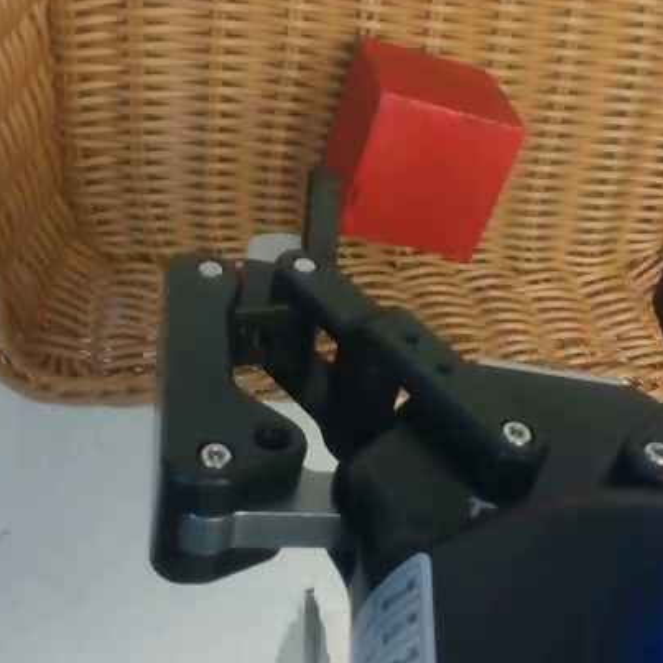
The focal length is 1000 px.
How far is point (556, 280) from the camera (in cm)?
41.6
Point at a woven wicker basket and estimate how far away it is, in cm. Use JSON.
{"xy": [51, 201], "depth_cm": 35.2}
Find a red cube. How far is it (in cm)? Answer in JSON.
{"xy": [421, 150], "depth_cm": 31.6}
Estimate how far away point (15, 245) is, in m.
0.331
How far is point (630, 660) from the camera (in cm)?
10.4
